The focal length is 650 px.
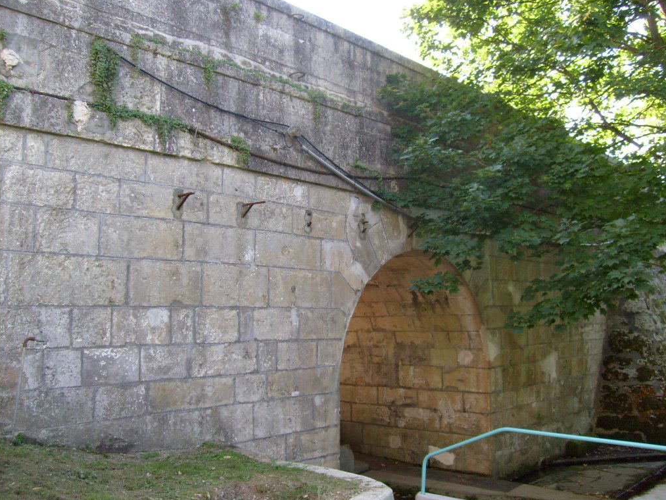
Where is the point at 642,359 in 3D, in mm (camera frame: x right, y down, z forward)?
(4914, 1741, 10323)

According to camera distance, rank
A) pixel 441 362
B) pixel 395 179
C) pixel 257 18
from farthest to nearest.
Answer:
pixel 441 362
pixel 395 179
pixel 257 18

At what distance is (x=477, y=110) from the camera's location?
712cm

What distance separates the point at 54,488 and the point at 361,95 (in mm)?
4813

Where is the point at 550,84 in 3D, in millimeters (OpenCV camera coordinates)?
(2454, -1865, 7319)

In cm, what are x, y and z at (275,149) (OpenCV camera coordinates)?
(-51, -88, 567)

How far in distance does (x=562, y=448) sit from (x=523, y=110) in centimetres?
511

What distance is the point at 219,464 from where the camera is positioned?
4405 mm

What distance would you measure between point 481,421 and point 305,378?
10.6ft

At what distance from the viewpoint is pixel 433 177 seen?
7220 mm

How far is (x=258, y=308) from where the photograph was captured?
5.42m

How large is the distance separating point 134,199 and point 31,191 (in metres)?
0.72

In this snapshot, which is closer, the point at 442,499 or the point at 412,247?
the point at 442,499

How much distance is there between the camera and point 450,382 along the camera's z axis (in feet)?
27.4

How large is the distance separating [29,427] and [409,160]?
4.31 meters

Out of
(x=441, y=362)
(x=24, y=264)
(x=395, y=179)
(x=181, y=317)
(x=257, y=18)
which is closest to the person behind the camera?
(x=24, y=264)

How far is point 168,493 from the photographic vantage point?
11.7 feet

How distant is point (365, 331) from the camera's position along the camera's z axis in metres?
9.09

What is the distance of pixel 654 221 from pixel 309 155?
3.30 meters

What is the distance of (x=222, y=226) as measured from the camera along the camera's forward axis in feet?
17.2

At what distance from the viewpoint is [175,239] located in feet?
16.1

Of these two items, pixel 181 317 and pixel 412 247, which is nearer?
pixel 181 317

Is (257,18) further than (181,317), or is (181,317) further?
(257,18)
